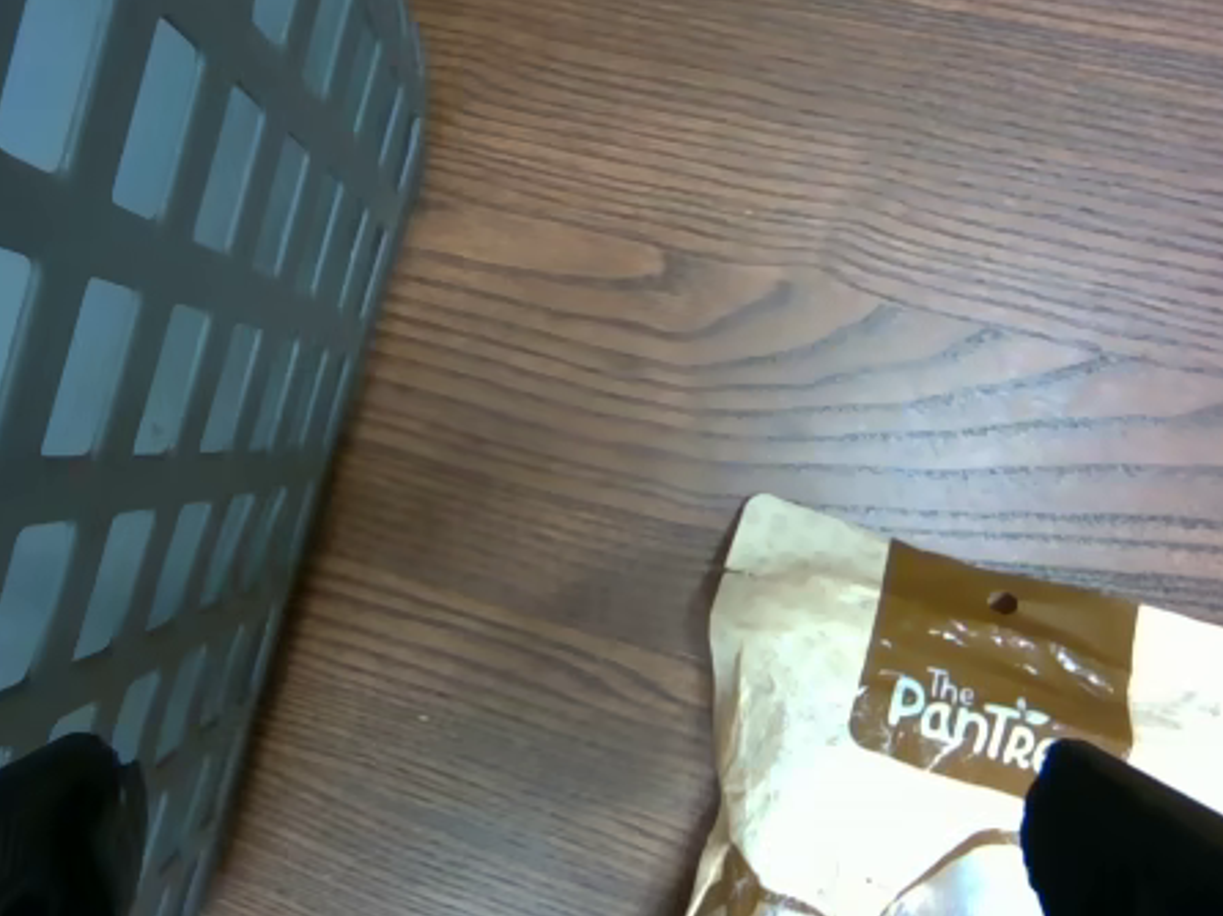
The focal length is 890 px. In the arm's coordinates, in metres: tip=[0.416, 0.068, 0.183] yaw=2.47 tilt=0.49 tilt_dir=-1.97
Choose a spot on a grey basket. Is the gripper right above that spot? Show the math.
Grey basket: at (47, 185)
Going straight down, the gripper lands at: (634, 593)
Gap right in the picture ≈ -0.067 m
Gap up in the picture ≈ 0.070 m
Picture right, in the arm's axes = (cos(yaw), sin(yaw)) = (cos(2.47), sin(2.47)) = (-0.783, 0.622)
Picture up, in the arm's axes = (-sin(yaw), cos(yaw)) = (-0.622, -0.783)
Move = gap right × picture right + gap up × picture up = -0.067 × (-0.783, 0.622) + 0.070 × (-0.622, -0.783) = (0.009, -0.096) m
Target = tip + move = (0.416, 0.068) + (0.009, -0.096) = (0.425, -0.028) m
Distance to move = √(0.009² + (-0.096)²) = 0.096 m
Lined up (within 0.02 m)? 0.096 ≥ 0.02, so no
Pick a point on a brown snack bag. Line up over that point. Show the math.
Brown snack bag: at (914, 665)
Going straight down, the gripper lands at: (634, 593)
Gap right in the picture ≈ 0.077 m
Gap up in the picture ≈ -0.014 m
Picture right, in the arm's axes = (cos(yaw), sin(yaw)) = (cos(2.47), sin(2.47)) = (-0.783, 0.622)
Picture up, in the arm's axes = (-sin(yaw), cos(yaw)) = (-0.622, -0.783)
Move = gap right × picture right + gap up × picture up = 0.077 × (-0.783, 0.622) + (-0.014) × (-0.622, -0.783) = (-0.052, 0.059) m
Target = tip + move = (0.416, 0.068) + (-0.052, 0.059) = (0.364, 0.127) m
Distance to move = √((-0.052)² + 0.059²) = 0.079 m
Lined up before moving (within 0.02 m)? 0.079 ≥ 0.02, so no
